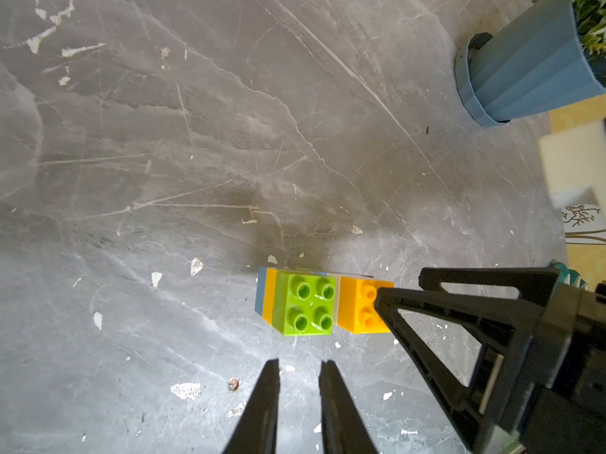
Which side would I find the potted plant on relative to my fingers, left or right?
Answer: right
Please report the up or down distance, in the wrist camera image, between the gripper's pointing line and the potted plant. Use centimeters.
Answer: up: 10.2
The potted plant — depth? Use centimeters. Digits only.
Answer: 32.8
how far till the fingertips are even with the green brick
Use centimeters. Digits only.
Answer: 6.5
